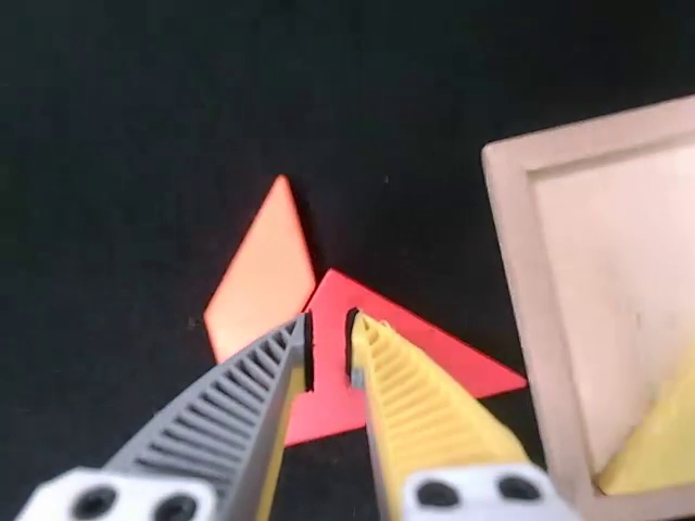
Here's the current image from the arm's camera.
closest to cam between the spot at (518, 409) and the spot at (395, 337)?
The spot at (395, 337), by the look of it.
What's the camera depth reading for the spot at (681, 61)?
That's 6 inches.
In three-dimensional space, how far apart are the red triangle near (456, 360) and the spot at (489, 89)?
Straight line: 3 inches.
What depth does the camera see the orange parallelogram near (258, 272) at?
Maybe 6 inches.
How far away does the spot at (127, 238) sit from the point where this was shot?
About 6 inches from the camera.
Camera-to-red triangle near (456, 360) range?
Its depth is about 6 inches.
